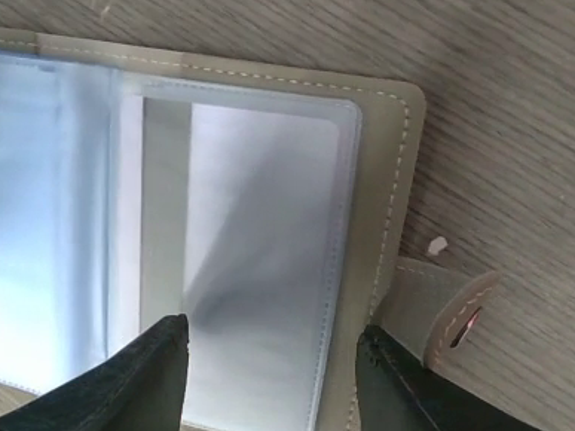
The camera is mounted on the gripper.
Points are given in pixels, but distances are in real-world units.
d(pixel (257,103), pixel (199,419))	91 mm
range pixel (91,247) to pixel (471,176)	99 mm
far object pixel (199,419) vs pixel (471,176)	pixel (199,419)
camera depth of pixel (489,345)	144 mm
